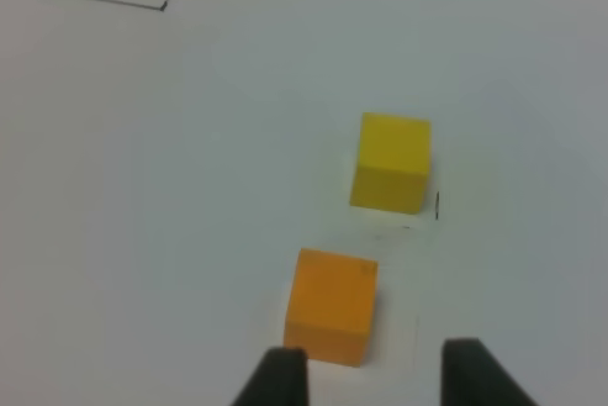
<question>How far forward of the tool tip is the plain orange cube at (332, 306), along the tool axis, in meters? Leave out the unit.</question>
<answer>0.206</answer>
